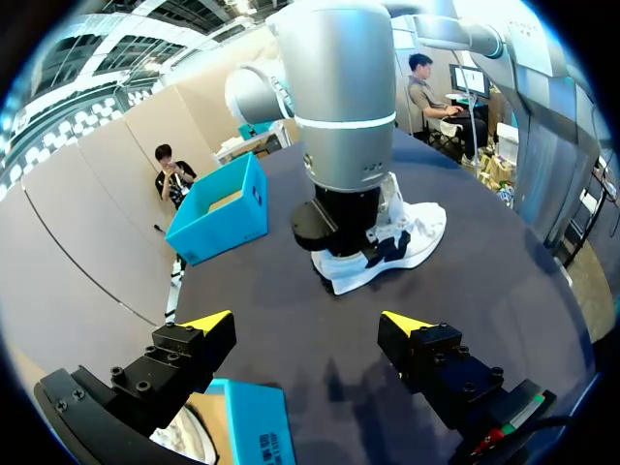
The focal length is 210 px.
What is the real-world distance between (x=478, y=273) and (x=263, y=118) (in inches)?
17.59

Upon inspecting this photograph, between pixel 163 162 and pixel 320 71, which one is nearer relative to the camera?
pixel 320 71

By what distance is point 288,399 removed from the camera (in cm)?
26.4

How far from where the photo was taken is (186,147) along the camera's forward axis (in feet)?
7.048

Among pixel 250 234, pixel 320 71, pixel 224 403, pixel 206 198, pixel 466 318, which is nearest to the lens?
pixel 320 71

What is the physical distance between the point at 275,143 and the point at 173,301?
1897mm

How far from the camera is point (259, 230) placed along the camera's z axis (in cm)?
56.6

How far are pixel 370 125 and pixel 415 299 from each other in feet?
0.975

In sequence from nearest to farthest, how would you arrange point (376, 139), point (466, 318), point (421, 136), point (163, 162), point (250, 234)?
1. point (376, 139)
2. point (466, 318)
3. point (250, 234)
4. point (163, 162)
5. point (421, 136)

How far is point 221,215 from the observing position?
505 millimetres

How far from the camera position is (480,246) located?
31.6 centimetres

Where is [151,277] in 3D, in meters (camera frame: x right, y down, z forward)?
(-1.479, 0.379, 1.496)

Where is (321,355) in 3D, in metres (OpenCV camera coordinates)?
(0.022, 0.200, 0.308)

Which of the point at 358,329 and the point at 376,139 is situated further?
the point at 358,329

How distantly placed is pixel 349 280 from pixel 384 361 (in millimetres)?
159

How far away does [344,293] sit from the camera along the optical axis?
376 millimetres

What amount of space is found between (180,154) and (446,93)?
138.44 inches

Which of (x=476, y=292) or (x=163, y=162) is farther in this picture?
(x=163, y=162)

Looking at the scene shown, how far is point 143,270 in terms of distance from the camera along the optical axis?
142.2 cm

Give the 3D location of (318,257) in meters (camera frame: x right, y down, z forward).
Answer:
(0.017, 0.034, 0.348)

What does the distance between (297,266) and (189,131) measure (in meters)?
2.697

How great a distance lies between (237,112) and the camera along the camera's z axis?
0.216 metres

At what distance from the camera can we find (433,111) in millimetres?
1410
